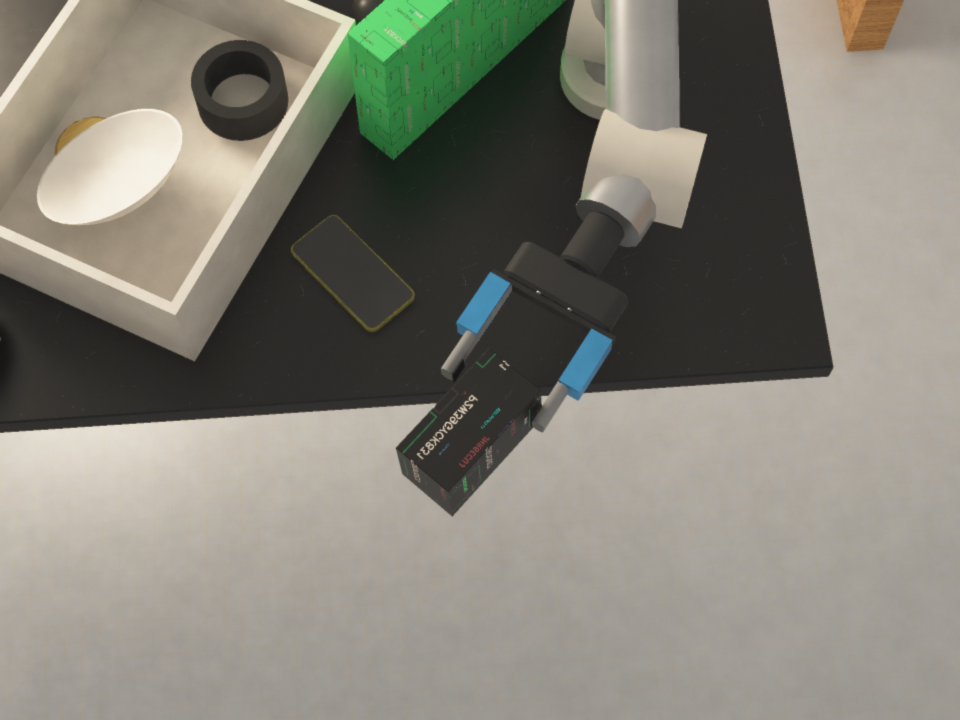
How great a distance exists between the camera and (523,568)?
247.1 cm

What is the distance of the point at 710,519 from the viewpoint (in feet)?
8.216

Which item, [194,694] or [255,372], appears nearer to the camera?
[255,372]

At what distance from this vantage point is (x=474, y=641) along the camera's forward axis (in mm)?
2425

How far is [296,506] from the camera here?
251.0cm

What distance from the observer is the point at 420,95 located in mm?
1739

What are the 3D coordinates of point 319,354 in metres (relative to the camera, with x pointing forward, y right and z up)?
(1.702, -0.175, 0.006)

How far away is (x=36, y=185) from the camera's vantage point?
1780 mm

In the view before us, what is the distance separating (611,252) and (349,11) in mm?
575

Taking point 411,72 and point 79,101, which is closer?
point 411,72

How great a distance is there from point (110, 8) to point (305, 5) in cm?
24.8

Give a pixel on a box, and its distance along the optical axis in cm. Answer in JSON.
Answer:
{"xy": [469, 432], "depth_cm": 139.2}

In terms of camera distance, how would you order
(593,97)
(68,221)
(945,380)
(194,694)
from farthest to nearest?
(945,380) > (194,694) > (593,97) > (68,221)

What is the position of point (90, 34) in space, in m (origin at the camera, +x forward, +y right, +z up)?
(1.794, -0.448, 0.375)

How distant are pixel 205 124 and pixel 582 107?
1.437ft

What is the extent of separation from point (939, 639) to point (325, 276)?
124.7cm

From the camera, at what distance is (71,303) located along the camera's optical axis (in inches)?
67.62

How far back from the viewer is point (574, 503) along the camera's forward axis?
2514 mm
